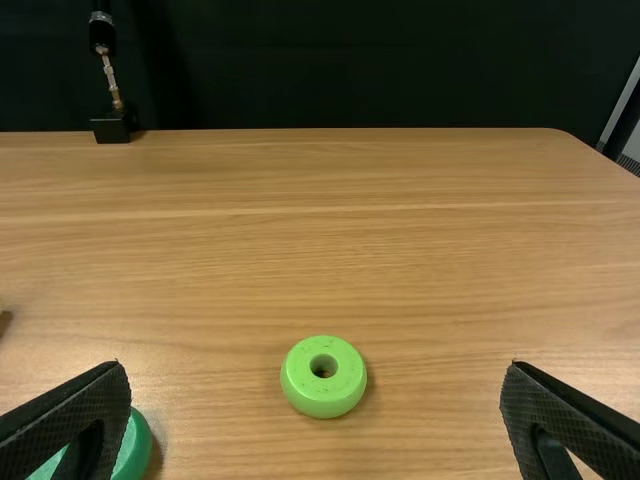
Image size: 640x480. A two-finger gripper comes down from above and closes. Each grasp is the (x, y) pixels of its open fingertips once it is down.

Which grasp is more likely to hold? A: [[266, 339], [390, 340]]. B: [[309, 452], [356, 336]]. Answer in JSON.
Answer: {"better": "B", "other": "slips"}

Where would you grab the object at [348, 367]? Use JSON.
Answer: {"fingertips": [[265, 377], [381, 387]]}

